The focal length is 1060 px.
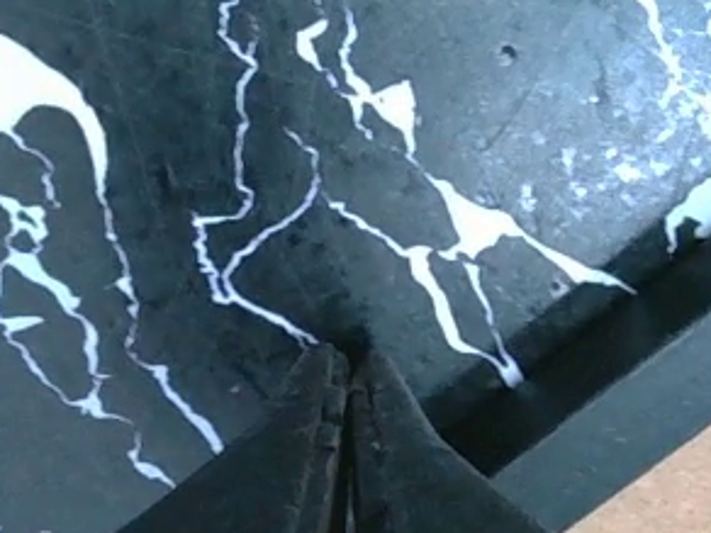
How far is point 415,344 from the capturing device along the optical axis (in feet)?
0.495

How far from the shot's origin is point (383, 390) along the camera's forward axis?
12.2cm

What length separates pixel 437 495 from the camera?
9.1 centimetres

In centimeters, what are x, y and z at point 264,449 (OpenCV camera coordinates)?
(-0.9, 1.8, 10.2)

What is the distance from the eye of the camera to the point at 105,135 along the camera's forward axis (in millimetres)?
136

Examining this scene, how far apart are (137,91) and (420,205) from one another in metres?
0.040

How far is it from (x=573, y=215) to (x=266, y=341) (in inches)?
1.83

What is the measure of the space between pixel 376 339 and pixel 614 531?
0.054 meters

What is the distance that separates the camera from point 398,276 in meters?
0.147

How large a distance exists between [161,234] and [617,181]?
2.46 inches

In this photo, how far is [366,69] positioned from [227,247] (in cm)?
3.1

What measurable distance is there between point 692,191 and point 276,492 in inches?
3.24

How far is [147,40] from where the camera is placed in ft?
0.432

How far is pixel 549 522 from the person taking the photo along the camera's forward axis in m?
0.157

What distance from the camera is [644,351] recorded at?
147 millimetres

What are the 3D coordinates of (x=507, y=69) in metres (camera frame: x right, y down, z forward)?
(0.020, -0.026, 0.137)

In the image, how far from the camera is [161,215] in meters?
0.141

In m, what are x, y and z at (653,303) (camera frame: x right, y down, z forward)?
(0.042, 0.005, 0.149)
